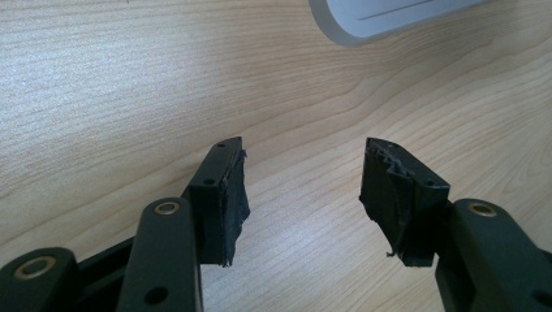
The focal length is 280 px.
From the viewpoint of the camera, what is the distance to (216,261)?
0.264ft

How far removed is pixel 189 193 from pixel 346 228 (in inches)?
4.42

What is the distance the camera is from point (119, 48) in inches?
4.17

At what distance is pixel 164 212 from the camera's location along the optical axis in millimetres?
70

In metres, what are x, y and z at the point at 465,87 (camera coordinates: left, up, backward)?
(-0.145, 0.053, -0.215)

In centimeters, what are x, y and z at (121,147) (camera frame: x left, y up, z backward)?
(5.9, 0.3, -10.7)

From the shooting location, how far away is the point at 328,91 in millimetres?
154

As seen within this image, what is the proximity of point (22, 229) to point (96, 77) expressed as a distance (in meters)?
0.06

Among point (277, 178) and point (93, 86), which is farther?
point (277, 178)

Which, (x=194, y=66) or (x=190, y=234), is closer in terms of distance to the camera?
(x=190, y=234)

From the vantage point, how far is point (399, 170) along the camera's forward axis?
83mm

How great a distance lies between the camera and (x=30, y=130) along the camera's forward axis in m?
0.09

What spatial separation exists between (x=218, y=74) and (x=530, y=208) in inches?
12.64

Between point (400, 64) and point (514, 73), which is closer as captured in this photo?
point (400, 64)

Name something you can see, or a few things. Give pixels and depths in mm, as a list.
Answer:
- rack (384, 16): 157 mm

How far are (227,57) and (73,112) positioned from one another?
63mm

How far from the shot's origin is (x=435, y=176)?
0.08 meters

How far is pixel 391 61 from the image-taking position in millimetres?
176
